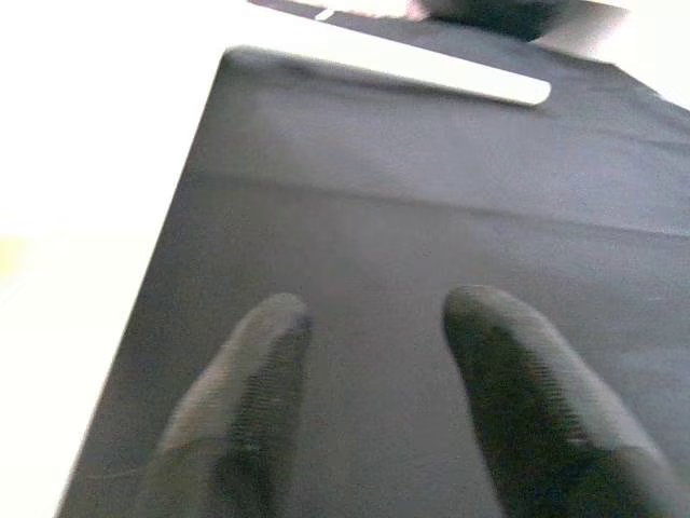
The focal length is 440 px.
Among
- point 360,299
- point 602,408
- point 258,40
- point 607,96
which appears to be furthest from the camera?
point 607,96

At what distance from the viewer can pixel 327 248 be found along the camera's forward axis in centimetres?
25.6

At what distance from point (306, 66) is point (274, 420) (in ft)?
1.490

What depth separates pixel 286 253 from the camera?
24.5 cm

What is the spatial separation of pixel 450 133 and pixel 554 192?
0.111m

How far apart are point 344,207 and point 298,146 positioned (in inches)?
3.14

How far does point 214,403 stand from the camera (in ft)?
0.203

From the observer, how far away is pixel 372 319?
0.218 metres

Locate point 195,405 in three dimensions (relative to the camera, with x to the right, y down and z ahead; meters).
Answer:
(-0.022, 0.021, 0.062)

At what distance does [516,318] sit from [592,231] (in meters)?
0.314

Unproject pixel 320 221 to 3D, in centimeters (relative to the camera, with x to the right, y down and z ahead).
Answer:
(-1.7, -2.3, 27.6)

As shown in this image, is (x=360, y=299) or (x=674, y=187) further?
(x=674, y=187)

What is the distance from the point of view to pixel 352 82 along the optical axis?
459 mm

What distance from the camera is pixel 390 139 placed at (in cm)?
38.6

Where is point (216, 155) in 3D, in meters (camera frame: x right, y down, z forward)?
(-0.090, -0.070, 0.300)

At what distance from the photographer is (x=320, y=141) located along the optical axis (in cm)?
35.6

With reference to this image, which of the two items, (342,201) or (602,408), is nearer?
(602,408)

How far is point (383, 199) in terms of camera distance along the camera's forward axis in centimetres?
31.4

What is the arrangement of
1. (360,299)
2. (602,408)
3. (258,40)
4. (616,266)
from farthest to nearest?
(258,40) → (616,266) → (360,299) → (602,408)

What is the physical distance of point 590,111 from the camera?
56.5 cm

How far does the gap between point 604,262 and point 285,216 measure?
22.8 cm

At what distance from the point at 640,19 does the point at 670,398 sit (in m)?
0.821

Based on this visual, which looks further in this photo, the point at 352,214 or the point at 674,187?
the point at 674,187
